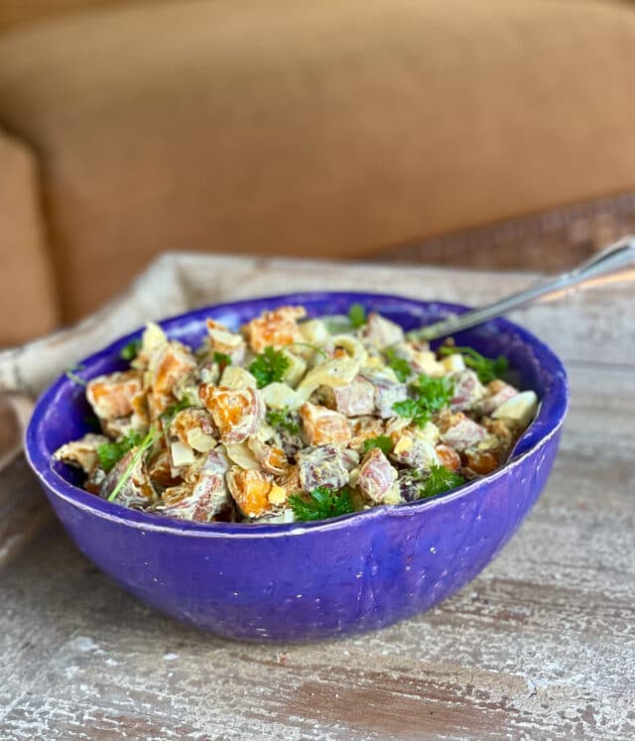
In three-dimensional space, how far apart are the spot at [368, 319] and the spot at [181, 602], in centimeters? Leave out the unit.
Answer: 21.9
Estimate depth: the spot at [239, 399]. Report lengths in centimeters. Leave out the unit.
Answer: 68.1
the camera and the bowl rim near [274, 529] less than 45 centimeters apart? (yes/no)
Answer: no
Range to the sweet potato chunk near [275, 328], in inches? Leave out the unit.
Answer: 29.6
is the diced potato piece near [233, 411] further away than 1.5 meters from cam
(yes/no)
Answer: no
